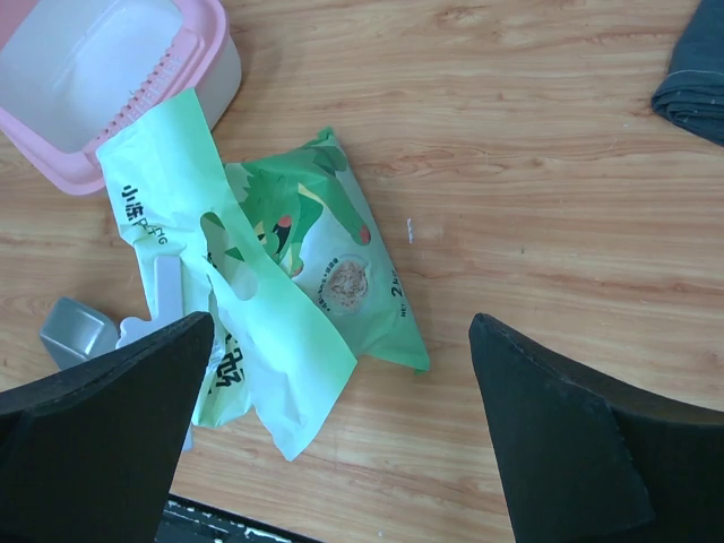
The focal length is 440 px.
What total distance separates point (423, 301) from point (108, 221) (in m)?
0.429

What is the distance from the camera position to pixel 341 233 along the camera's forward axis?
35.1 centimetres

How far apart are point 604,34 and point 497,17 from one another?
110 millimetres

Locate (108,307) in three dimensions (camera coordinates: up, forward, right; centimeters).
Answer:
(-4.7, 53.3, -30.6)

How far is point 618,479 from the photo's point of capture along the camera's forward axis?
69 millimetres

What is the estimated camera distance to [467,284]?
40.8cm

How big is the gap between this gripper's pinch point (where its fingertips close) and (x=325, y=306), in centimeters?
19.8

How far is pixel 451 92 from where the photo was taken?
0.465m

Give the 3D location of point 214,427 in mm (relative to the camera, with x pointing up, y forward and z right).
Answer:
(-112, 308, -102)

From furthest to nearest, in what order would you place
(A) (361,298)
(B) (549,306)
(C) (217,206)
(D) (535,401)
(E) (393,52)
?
(E) (393,52)
(B) (549,306)
(A) (361,298)
(C) (217,206)
(D) (535,401)

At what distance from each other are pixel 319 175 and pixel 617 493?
1.078 ft

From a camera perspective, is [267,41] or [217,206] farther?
[267,41]

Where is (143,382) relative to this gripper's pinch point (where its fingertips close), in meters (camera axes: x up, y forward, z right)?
(-0.008, -0.046, -0.045)

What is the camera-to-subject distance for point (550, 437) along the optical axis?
92 mm

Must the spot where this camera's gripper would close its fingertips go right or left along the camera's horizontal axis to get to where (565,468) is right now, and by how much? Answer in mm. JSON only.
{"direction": "right", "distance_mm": 47}

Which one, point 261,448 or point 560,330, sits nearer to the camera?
point 560,330

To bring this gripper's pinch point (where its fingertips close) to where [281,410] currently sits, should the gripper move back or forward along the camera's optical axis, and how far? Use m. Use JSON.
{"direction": "forward", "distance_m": 0.144}

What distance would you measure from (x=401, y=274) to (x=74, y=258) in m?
0.440

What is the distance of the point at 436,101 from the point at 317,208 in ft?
0.688

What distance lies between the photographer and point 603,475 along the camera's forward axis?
7.3 centimetres

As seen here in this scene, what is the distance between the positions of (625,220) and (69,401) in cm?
42.1

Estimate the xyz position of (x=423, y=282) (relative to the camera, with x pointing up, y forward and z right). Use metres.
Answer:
(-0.013, 0.421, 0.062)

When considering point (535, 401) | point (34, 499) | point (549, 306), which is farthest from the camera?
point (549, 306)

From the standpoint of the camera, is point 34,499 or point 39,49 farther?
point 39,49

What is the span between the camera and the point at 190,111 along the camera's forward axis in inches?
13.71

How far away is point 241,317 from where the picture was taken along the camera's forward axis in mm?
328

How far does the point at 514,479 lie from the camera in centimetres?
11.2
